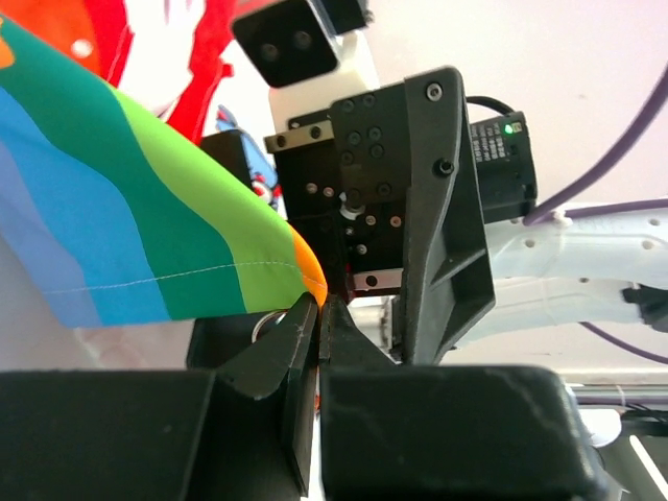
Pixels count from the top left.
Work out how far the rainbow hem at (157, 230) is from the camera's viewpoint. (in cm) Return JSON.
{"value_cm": 16.3}
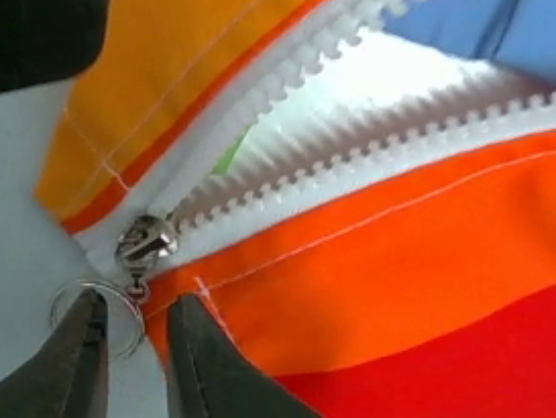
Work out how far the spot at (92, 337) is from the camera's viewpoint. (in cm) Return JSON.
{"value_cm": 11.7}
